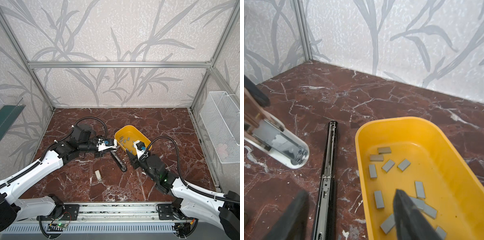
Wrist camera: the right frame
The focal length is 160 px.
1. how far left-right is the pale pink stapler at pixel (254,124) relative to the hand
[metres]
I'd say 0.070 metres to the left.
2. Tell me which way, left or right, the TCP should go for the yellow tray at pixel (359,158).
Confirmed: right.
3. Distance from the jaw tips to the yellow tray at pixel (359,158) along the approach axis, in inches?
Still 5.6 inches.
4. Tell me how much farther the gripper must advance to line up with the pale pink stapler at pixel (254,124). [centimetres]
I'd say 4.3 centimetres.
